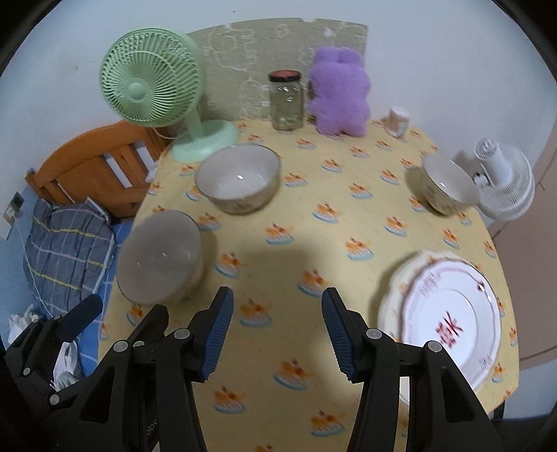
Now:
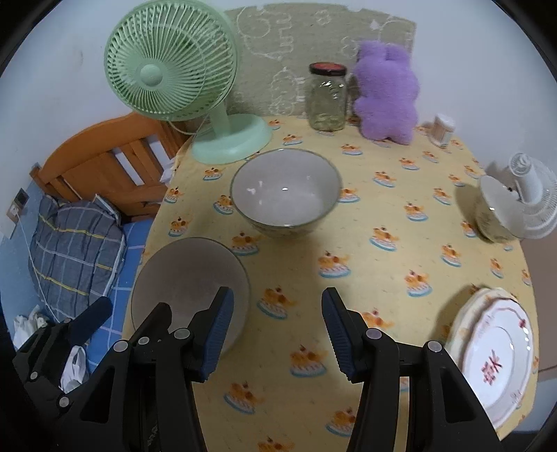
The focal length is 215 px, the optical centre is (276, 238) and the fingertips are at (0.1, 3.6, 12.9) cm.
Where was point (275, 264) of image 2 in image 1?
[231, 235]
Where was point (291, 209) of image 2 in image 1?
[247, 192]
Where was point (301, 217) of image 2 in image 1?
[254, 198]
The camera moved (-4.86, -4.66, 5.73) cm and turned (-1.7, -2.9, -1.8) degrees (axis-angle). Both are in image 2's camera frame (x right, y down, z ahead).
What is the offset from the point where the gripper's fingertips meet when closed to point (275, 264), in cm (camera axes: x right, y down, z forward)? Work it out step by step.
In image 1: (231, 235)
Lens distortion: small
With the camera's turn undone = (231, 235) rotated by (1.7, 2.9, 1.8) degrees = (242, 227)
Disparity in y = 227 − 264 = -37 px
Pixels from centre = 227 − 238 = -11 px
Depth = (focal length × move down − pixels from centre × move ahead) / disparity = (215 × (-4.66) − (-11) × 5.73) / (-37) = (-1001.9 − (-63.03)) / (-37) = -938.87 / (-37) = 25.4 cm
Right of the camera = (x − centre x) × depth / focal length = (275 − 276) × 25.4 / 215 = -0.1 cm
Down from the camera = (y − centre y) × depth / focal length = (264 − 238) × 25.4 / 215 = 3.1 cm
From the fingertips = (right, down, depth) − fingertips = (-0.1, 3.1, 25.4) − (0.1, 3.6, 12.9) = (-0.2, -0.5, 12.5) cm
Between the fingers? no
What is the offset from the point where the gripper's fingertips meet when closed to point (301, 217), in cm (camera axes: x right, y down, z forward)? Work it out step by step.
In image 1: (254, 198)
Lens distortion: small
With the camera's turn undone = (254, 198) rotated by (1.7, 2.9, 1.8) degrees = (266, 191)
Disparity in x = 266 − 301 = -35 px
Pixels from centre = 266 − 276 = -10 px
Depth = (focal length × move right − pixels from centre × move ahead) / disparity = (215 × (-4.86) − (-10) × 5.73) / (-35) = (-1044.9 − (-57.3)) / (-35) = -987.6 / (-35) = 28.2 cm
Right of the camera = (x − centre x) × depth / focal length = (301 − 276) × 28.2 / 215 = 3.3 cm
Down from the camera = (y − centre y) × depth / focal length = (217 − 238) × 28.2 / 215 = -2.8 cm
From the fingertips = (right, down, depth) − fingertips = (3.3, -2.8, 28.2) − (0.1, 3.6, 12.9) = (3.2, -6.4, 15.3) cm
Between the fingers? no
